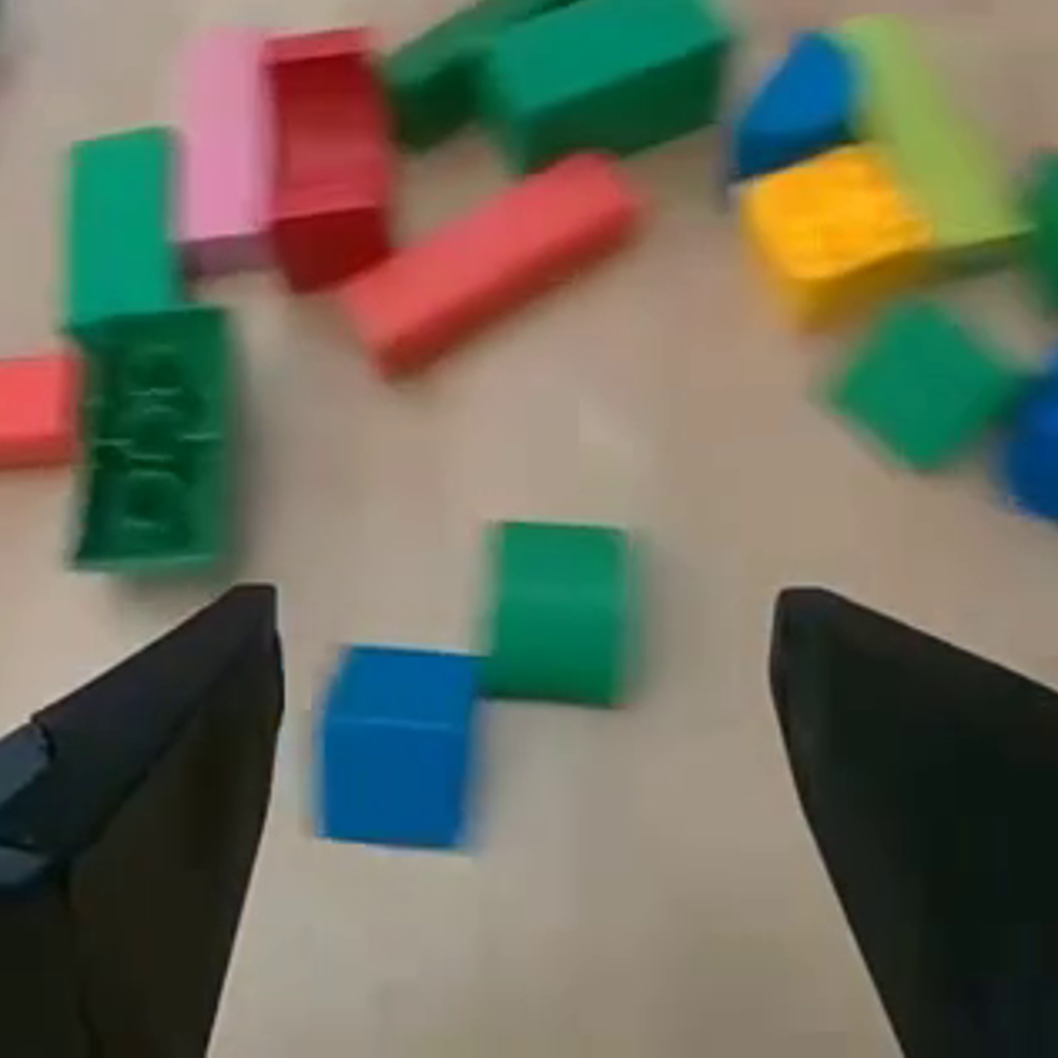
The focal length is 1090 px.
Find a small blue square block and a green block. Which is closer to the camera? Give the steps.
Small blue square block: at (400, 711), depth ~ 21.3 cm
Green block: at (600, 82), depth ~ 26.6 cm
Depths: 21.3 < 26.6
Closer: small blue square block
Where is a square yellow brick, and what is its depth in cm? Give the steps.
Position in the image: (838, 225)
Edge pixels: (767, 266), (904, 197)
Span in pixels = sqrt((904 - 767)**2 + (266 - 197)**2) = 153 px
Real span ~ 3.5 cm
Depth = focal length * real span / span in pixels = 1090 * 3.5 / 153 = 24.9 cm
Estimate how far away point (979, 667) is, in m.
0.085
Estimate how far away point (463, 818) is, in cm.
21.6
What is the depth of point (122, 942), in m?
0.066
